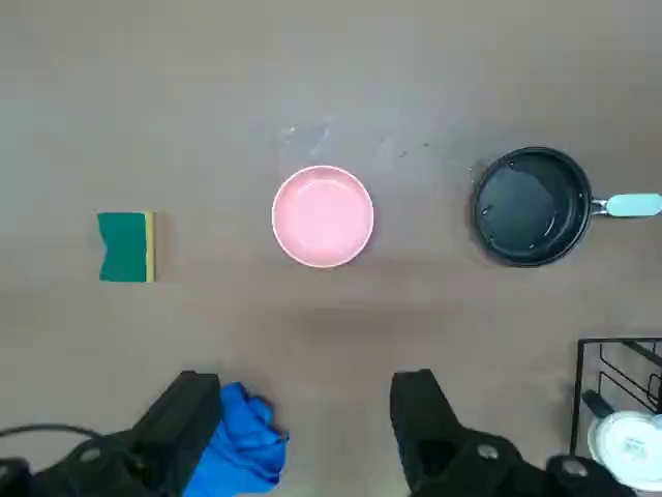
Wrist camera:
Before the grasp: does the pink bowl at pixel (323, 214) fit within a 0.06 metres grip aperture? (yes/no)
no
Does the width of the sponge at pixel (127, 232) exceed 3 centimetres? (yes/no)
yes
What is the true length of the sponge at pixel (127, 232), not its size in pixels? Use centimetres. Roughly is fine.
~10 centimetres
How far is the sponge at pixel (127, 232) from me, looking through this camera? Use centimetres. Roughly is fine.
~57 centimetres
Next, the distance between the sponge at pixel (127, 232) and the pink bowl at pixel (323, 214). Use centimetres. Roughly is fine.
~28 centimetres
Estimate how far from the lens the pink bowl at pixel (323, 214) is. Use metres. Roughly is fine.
~0.57 metres
